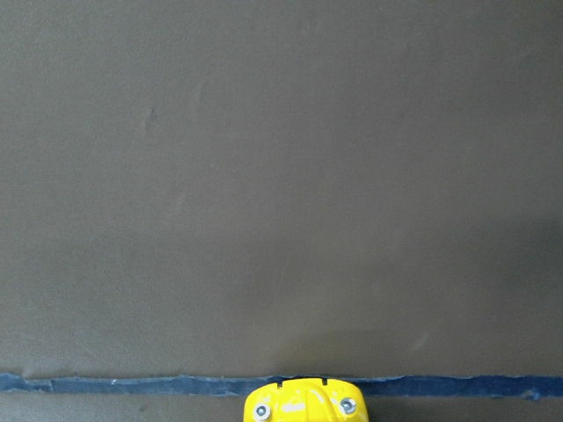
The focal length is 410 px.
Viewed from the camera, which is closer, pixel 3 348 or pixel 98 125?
pixel 98 125

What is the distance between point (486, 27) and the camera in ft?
0.444

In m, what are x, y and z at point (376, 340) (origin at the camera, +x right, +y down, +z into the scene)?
(0.037, 0.050, 0.162)

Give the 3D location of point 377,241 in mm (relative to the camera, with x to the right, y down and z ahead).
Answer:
(36, 10, 153)

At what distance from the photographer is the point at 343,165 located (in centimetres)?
14.7

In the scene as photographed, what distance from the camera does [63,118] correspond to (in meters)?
0.145

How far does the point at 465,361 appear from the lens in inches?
6.42

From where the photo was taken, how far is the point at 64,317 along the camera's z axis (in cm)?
16.2

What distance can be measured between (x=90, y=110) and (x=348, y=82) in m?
0.091

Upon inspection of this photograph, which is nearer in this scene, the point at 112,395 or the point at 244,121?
the point at 244,121

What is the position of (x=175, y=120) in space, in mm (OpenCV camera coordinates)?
(-37, -33, 144)

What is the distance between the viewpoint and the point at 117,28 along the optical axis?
13.8 centimetres

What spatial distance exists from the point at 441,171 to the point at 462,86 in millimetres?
30

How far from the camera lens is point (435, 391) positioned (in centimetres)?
16.6

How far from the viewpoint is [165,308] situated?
0.526ft

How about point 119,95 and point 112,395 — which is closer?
point 119,95

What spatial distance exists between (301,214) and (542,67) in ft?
0.315

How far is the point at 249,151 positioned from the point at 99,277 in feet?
0.250

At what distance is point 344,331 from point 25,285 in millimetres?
126

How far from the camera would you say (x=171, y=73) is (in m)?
0.141

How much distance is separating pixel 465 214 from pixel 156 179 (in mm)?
114
